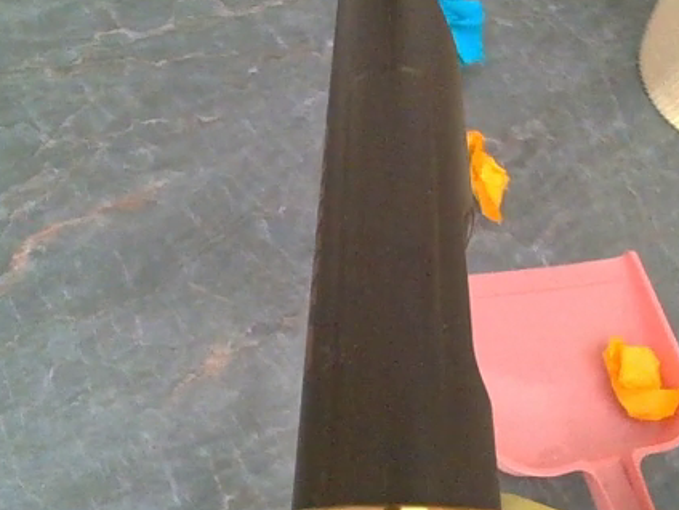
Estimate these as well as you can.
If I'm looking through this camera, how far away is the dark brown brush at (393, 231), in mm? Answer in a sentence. From where the picture was taken, the dark brown brush at (393, 231) is about 80 mm away.
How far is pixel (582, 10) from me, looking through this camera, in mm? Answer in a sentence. From where the picture was taken, pixel (582, 10) is about 455 mm away.
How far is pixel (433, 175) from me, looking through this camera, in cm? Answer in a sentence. Pixel (433, 175) is at a depth of 8.6 cm.
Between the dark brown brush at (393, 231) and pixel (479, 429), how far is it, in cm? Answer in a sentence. Between pixel (479, 429) and the dark brown brush at (393, 231), the distance is 2.7 cm.
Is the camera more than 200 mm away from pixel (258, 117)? yes
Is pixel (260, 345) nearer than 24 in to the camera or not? yes
